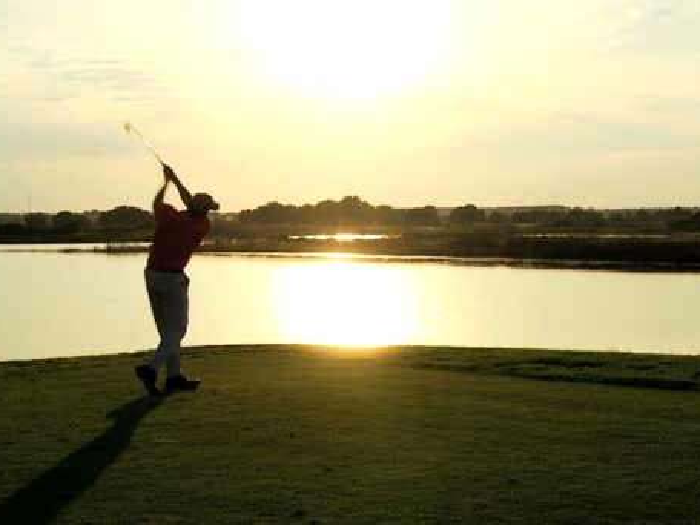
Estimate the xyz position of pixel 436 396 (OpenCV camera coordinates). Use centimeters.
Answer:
(99, 153, 1086)

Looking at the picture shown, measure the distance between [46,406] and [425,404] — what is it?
4065 millimetres

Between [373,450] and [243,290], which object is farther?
[243,290]

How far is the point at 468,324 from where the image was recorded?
3119 cm

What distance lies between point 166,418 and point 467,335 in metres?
19.2

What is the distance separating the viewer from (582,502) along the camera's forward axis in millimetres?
6502

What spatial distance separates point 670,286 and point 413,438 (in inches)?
1643

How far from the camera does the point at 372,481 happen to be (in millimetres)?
7115

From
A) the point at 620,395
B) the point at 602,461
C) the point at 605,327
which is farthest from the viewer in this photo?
the point at 605,327

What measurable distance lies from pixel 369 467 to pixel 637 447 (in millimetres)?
2401

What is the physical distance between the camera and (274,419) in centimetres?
934

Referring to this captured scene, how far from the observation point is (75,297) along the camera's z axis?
42.2 m

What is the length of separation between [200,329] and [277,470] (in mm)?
22861

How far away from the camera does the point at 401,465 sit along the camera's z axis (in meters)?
7.57

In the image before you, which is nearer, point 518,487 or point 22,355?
point 518,487

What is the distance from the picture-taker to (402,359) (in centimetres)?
1440

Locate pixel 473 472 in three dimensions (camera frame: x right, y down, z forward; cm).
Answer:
(95, 161, 735)

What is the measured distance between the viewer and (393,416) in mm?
9499

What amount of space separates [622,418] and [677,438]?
1021 millimetres

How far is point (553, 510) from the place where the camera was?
634 centimetres

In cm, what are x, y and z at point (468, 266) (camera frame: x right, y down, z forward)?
(849, 28, 6811)

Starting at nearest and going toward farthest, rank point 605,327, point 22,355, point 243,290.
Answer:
point 22,355 → point 605,327 → point 243,290
